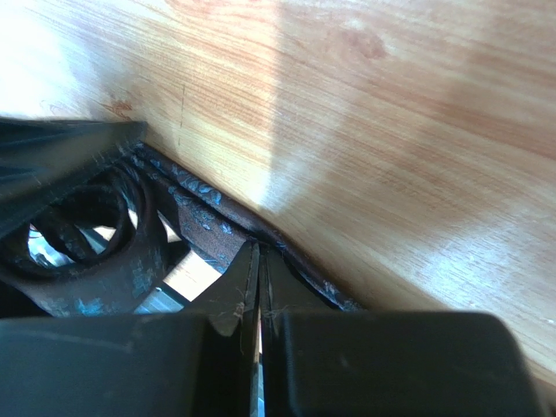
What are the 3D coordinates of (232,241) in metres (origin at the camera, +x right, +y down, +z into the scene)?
(-0.019, 0.014, 0.152)

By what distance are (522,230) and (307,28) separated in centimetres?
6.1

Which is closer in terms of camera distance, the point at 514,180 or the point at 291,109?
the point at 514,180

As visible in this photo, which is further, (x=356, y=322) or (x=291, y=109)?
(x=291, y=109)

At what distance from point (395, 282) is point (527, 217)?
49 mm

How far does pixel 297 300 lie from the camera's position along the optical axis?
88mm

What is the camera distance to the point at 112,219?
0.541ft

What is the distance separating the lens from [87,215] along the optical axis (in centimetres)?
16.4

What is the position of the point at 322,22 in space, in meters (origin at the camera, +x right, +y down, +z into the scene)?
(0.009, -0.037, 0.074)

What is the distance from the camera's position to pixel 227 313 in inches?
3.10

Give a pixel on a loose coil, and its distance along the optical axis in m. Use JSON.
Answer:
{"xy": [85, 238], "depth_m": 0.162}

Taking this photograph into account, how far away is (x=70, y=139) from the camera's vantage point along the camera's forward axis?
0.13 meters

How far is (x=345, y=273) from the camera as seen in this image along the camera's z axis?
0.13m

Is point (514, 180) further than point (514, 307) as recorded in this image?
No

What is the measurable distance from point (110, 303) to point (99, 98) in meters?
0.09

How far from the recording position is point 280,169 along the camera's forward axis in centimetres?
11.4

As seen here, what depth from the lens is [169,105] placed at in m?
0.13

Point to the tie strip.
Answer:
[203, 222]
